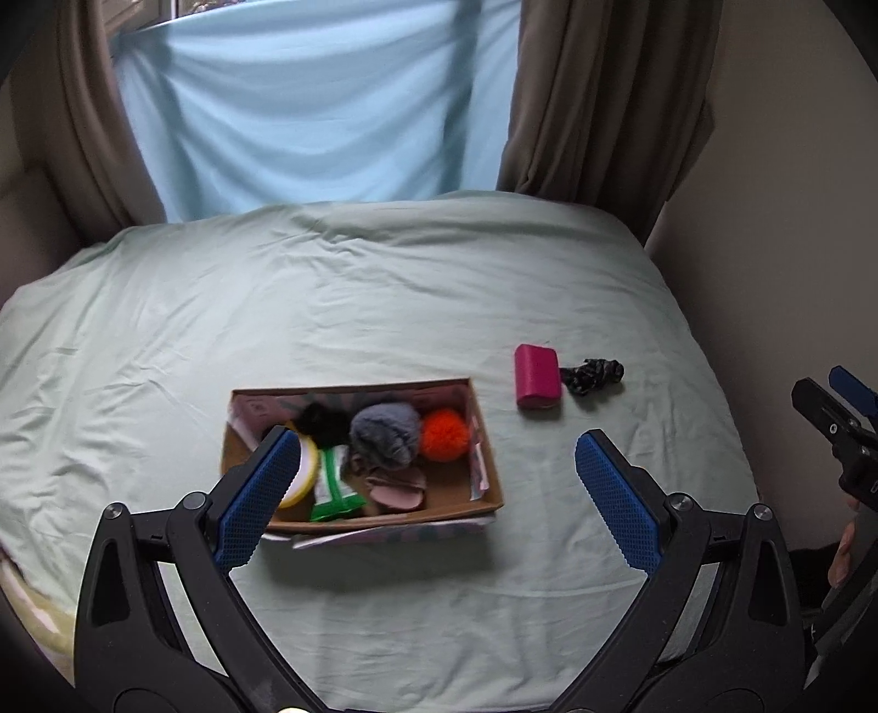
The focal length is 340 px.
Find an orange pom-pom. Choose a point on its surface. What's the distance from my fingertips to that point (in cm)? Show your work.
Where the fingertips would meet: at (437, 426), depth: about 13.1 cm
Orange pom-pom: at (443, 431), depth: about 40.6 cm
Ahead = object depth - fingertip depth = 40.6 - 13.1 = 27.5 cm
Right of the fingertips: about 0.8 cm
Down from the fingertips: about 8.1 cm
Straight-line distance = sqrt(ahead^2 + right^2 + down^2) = sqrt(27.5^2 + 0.8^2 + 8.1^2) = 28.7 cm
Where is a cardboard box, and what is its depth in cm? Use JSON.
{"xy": [461, 488], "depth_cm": 41.5}
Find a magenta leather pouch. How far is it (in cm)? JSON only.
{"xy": [538, 377], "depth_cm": 48.9}
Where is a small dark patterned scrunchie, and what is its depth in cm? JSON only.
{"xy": [596, 372], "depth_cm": 49.3}
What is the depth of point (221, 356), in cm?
50.4
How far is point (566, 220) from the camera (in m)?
0.758
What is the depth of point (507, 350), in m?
0.561
